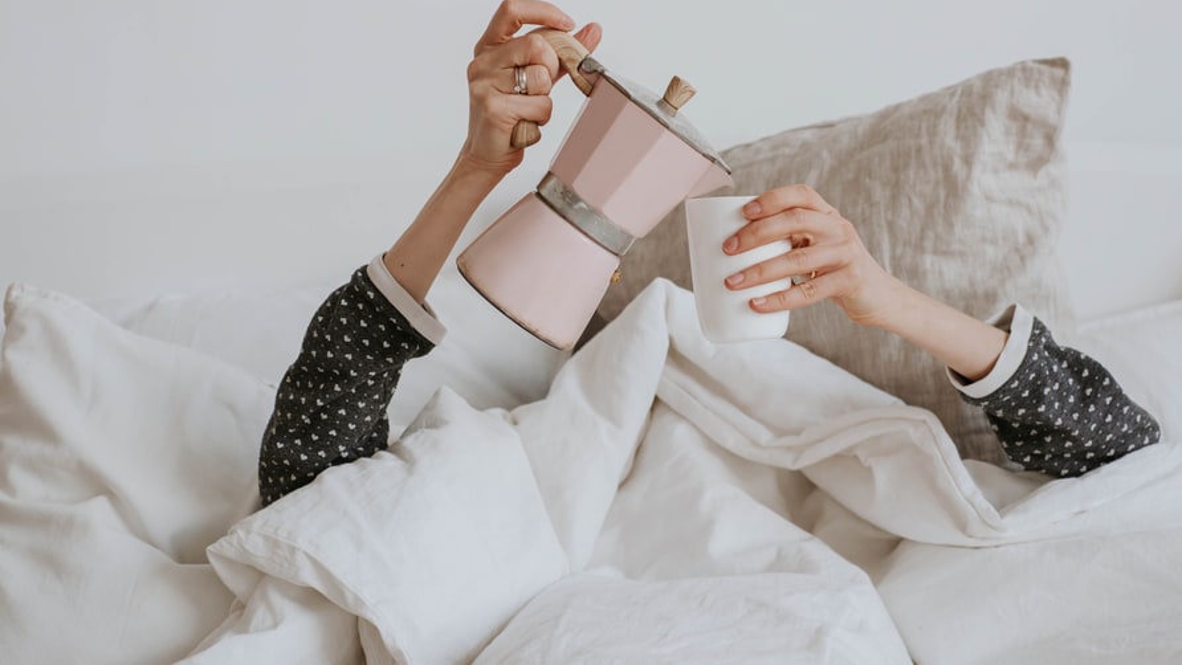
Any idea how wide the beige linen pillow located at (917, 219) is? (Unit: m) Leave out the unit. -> 0.426
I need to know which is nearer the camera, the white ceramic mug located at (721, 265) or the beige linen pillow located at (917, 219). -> white ceramic mug
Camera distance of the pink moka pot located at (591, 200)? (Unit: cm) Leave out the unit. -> 112.5
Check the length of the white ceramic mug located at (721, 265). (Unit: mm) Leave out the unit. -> 101
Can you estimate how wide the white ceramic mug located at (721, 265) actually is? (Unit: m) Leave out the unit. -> 0.070
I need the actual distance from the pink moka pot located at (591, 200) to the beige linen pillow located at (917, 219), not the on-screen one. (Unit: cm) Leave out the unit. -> 49.5
